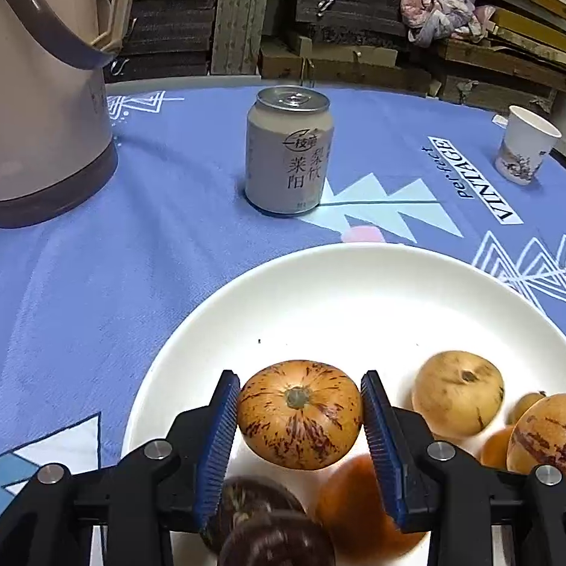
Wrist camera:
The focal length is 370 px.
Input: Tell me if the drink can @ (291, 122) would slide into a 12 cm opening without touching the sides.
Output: yep
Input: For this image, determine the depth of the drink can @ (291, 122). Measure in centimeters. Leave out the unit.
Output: 23
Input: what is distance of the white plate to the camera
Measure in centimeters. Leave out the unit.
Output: 22
